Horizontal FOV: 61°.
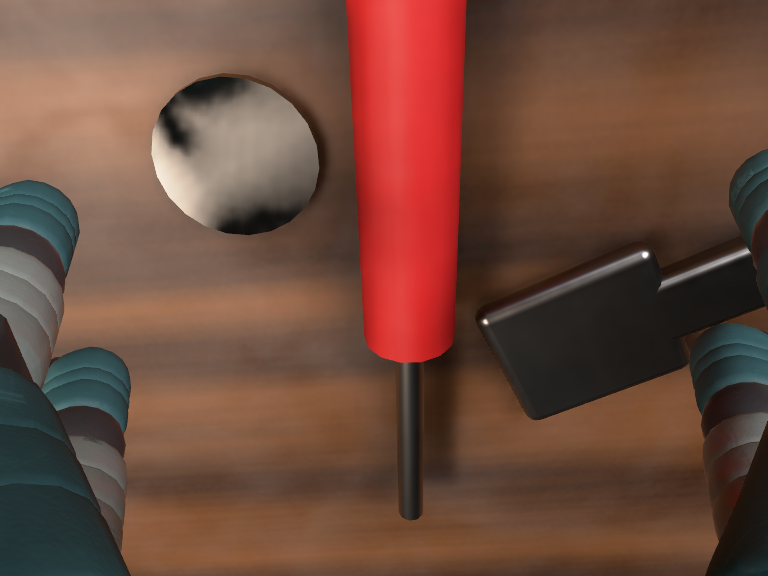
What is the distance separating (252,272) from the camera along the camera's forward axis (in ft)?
0.584

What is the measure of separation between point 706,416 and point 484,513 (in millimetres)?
127

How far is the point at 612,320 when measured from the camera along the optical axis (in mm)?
177

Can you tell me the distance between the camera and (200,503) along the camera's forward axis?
0.745ft

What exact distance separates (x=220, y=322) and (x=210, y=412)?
0.035m

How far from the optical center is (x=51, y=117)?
15.5 centimetres

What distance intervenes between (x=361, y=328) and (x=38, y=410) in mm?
124

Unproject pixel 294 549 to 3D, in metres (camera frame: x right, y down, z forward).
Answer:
(-0.033, 0.096, 0.241)

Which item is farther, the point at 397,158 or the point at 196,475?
the point at 196,475

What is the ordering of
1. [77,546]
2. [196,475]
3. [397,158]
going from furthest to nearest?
[196,475] → [397,158] → [77,546]

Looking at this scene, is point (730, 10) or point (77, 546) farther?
point (730, 10)

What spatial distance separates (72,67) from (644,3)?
12.8 cm

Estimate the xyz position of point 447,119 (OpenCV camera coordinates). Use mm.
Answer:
(13, -35, 135)

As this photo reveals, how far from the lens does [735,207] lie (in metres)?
0.111

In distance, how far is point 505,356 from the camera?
0.183m

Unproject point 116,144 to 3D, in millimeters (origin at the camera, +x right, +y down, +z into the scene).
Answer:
(-65, -35, 159)

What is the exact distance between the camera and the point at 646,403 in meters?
0.203

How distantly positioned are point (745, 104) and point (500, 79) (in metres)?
0.058

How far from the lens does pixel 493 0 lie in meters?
0.142

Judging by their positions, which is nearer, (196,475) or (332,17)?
(332,17)

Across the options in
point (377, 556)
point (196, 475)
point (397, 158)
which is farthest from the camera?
point (377, 556)

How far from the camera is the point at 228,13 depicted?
0.143 meters

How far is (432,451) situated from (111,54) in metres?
0.147
